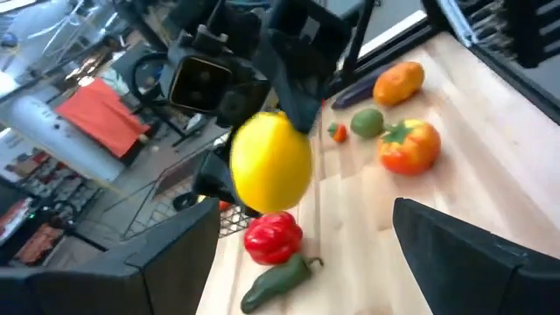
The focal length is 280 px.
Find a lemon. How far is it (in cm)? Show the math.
Location: (271, 166)
Edges: (271, 113), (271, 212)
Apparent size = 212 - 113 = 99 px
True size ≈ 5.9 cm
Distance = focal length * true size / apparent size = 280 * 5.9 / 99 = 16.7 cm
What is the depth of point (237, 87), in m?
0.24
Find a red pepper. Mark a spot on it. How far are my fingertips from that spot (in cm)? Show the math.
Where the fingertips would meet: at (308, 209), depth ≈ 11.0 cm
Red pepper: at (273, 234), depth ≈ 40.6 cm
Forward = object depth - fingertip depth = 40.6 - 11.0 = 29.6 cm
Right of the fingertips ≈ -2.3 cm
Down from the fingertips ≈ 8.8 cm
Total distance = sqrt(forward^2 + right^2 + down^2) = sqrt(29.6^2 + (-2.3)^2 + 8.8^2) = 31.0 cm
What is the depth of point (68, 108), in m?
5.12
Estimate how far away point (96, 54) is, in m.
5.29
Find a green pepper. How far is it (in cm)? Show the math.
Location: (286, 275)
Edges: (271, 268), (286, 292)
Apparent size = sqrt((286 - 271)^2 + (292 - 268)^2) = 28 px
True size ≈ 3.8 cm
Distance = focal length * true size / apparent size = 280 * 3.8 / 28 = 38.0 cm
